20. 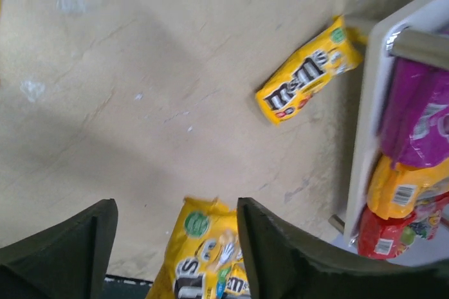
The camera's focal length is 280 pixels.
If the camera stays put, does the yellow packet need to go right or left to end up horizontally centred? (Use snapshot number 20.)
Left.
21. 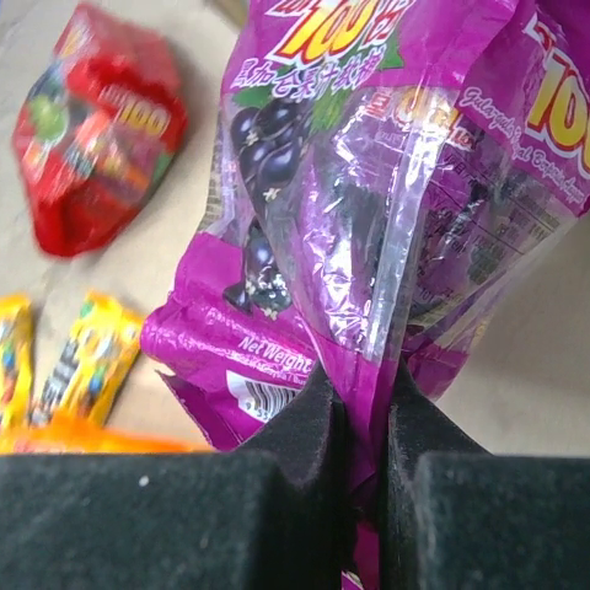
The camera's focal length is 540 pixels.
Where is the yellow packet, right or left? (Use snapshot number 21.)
Left.
